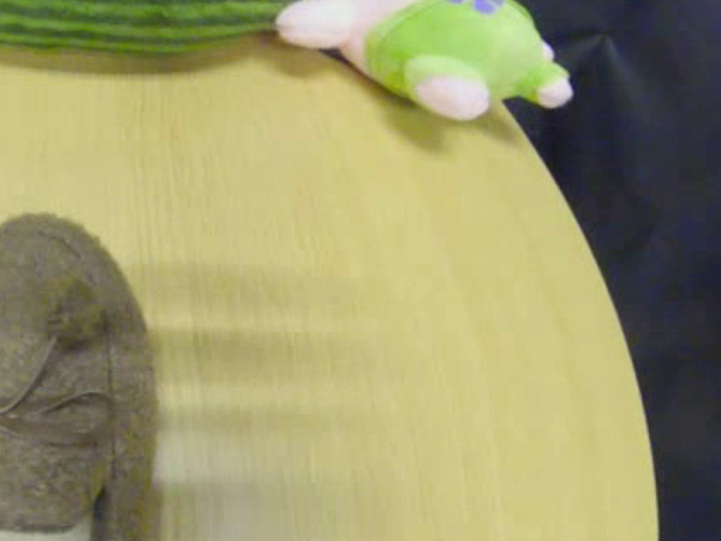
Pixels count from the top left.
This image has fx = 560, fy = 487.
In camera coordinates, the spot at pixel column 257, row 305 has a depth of 27.0 cm.
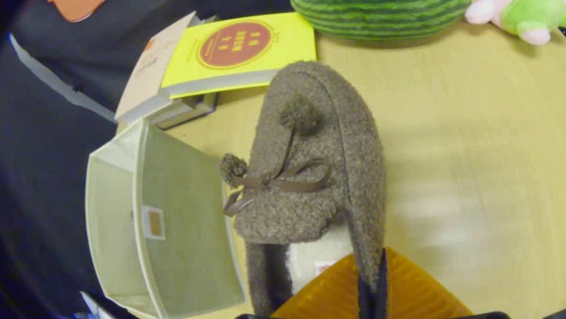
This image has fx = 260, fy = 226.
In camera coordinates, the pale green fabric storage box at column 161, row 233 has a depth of 27.3 cm.
